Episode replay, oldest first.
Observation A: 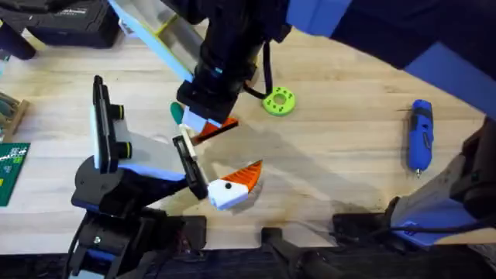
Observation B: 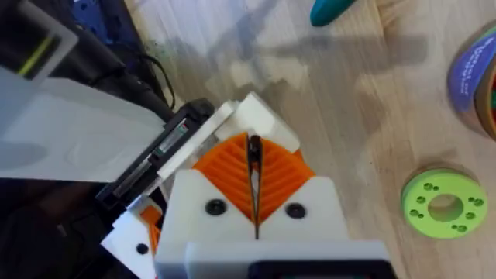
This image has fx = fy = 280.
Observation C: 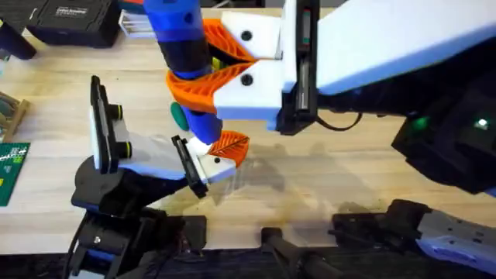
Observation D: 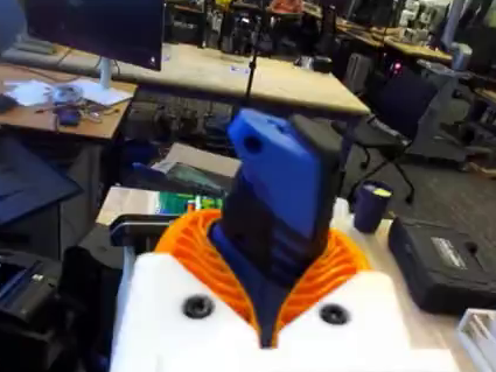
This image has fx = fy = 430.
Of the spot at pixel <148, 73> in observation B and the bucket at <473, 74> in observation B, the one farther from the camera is the spot at pixel <148, 73> in observation B.
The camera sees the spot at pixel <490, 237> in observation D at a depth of 275.3cm.
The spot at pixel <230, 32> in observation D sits 317.5cm from the camera.
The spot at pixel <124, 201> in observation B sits 21.5cm from the camera.
